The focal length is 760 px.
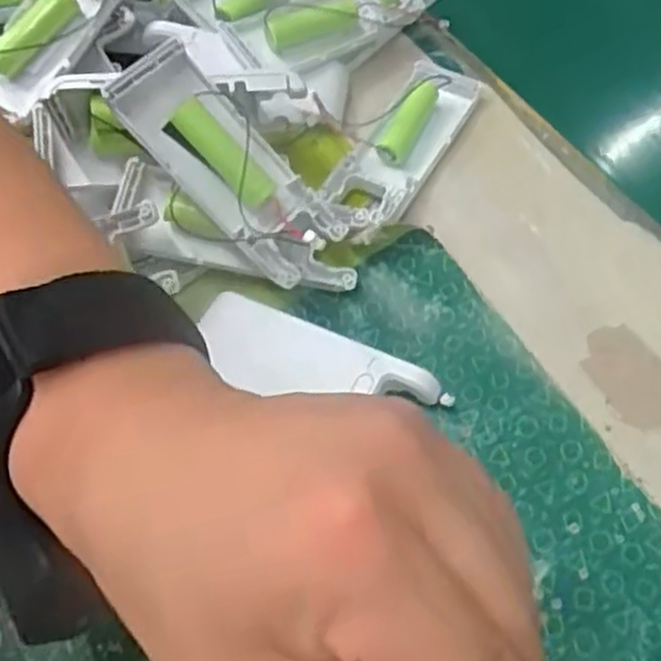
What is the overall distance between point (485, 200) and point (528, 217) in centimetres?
2.2

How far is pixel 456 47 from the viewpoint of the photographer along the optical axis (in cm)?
41.1

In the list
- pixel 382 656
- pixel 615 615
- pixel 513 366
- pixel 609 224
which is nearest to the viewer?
pixel 382 656

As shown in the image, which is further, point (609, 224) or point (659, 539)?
point (609, 224)

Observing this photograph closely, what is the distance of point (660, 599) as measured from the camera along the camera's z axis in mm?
265

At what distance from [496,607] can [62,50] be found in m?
0.322

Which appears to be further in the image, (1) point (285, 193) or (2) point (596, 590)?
(1) point (285, 193)

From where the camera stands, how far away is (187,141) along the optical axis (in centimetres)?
31.0

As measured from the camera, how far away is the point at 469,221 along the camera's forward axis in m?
0.347

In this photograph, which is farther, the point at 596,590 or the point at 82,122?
the point at 82,122

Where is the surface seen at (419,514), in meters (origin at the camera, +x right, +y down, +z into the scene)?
(0.018, 0.034, 0.146)

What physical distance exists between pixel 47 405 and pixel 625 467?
0.681ft

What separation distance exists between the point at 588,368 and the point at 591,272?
0.048m

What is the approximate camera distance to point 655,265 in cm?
32.9

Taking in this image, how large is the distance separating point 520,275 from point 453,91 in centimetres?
11.4

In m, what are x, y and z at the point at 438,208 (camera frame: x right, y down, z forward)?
(0.052, -0.058, 0.352)

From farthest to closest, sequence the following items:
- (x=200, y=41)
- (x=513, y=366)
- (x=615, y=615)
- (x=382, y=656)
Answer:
(x=200, y=41) > (x=513, y=366) > (x=615, y=615) > (x=382, y=656)

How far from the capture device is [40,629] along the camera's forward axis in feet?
0.723

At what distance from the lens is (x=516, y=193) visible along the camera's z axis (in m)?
0.354

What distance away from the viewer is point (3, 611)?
0.971 ft

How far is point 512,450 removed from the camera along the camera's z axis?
296 millimetres

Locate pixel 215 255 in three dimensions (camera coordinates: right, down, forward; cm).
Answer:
(-4.9, -3.4, 34.2)

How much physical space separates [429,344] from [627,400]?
85 mm
